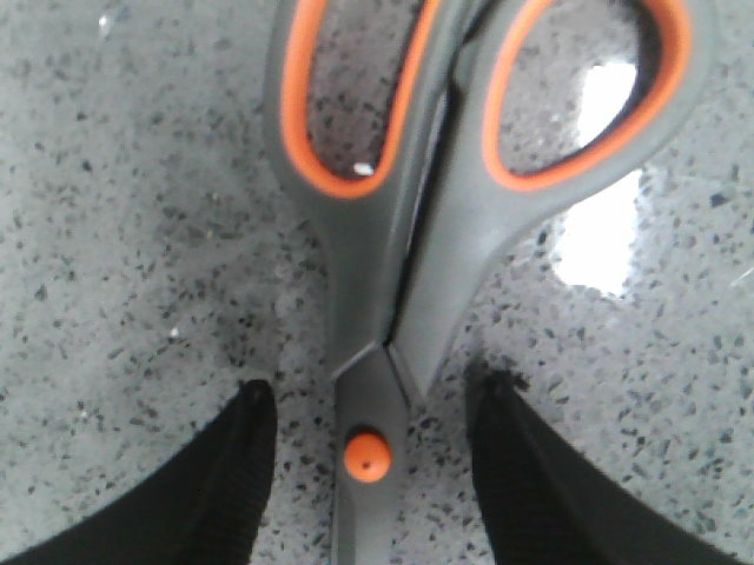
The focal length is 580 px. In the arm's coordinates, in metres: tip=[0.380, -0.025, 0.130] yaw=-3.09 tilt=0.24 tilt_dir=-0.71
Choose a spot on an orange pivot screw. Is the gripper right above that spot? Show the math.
Orange pivot screw: at (368, 454)
Where the gripper would land: (381, 407)
Offset right in the image ~ -0.002 m
Offset up in the image ~ -0.010 m
Image right, in the arm's axes = (cos(yaw), sin(yaw)) = (cos(-3.09), sin(-3.09)) = (-0.999, -0.052)
Image up, in the arm's axes = (-sin(yaw), cos(yaw)) = (0.052, -0.999)
Move = offset right * image right + offset up * image up = -0.002 * (-0.999, -0.052) + (-0.010) * (0.052, -0.999) = (0.001, 0.010) m
Goal = tip + move = (0.380, -0.025) + (0.001, 0.010) = (0.381, -0.015) m
Distance to move = sqrt(0.001**2 + 0.010**2) = 0.010 m
Lined up (within 0.02 m)? 0.010 < 0.02, so yes
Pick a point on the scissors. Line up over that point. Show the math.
Scissors: at (401, 236)
Where the gripper would land: (381, 407)
Offset right in the image ~ 0.003 m
Offset up in the image ~ 0.037 m
Image right, in the arm's axes = (cos(yaw), sin(yaw)) = (cos(-3.09), sin(-3.09)) = (-0.999, -0.052)
Image up, in the arm's axes = (-sin(yaw), cos(yaw)) = (0.052, -0.999)
Move = offset right * image right + offset up * image up = 0.003 * (-0.999, -0.052) + 0.037 * (0.052, -0.999) = (-0.001, -0.037) m
Goal = tip + move = (0.380, -0.025) + (-0.001, -0.037) = (0.379, -0.062) m
Distance to move = sqrt((-0.001)**2 + (-0.037)**2) = 0.037 m
Lined up before the move (within 0.02 m)? 0.037 >= 0.02, so no
